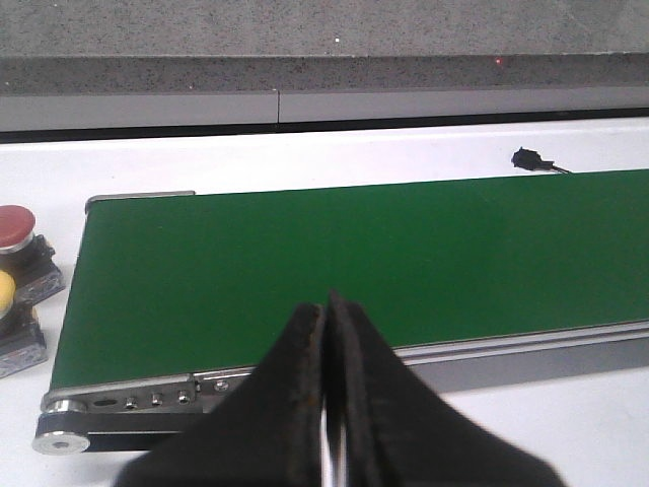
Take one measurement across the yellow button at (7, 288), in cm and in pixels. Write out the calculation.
True size: about 2.2 cm
Edge pixels: (7, 274), (7, 307)
Apparent size = 307 - 274 = 33 px
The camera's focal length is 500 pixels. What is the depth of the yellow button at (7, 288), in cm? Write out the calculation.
Distance = focal length * true size / apparent size = 500 * 2.2 / 33 = 33.3 cm
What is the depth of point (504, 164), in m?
0.553
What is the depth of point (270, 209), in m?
0.382
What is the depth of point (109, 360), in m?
0.287
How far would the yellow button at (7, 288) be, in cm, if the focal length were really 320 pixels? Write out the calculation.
Distance = focal length * true size / apparent size = 320 * 2.2 / 33 = 21.3 cm
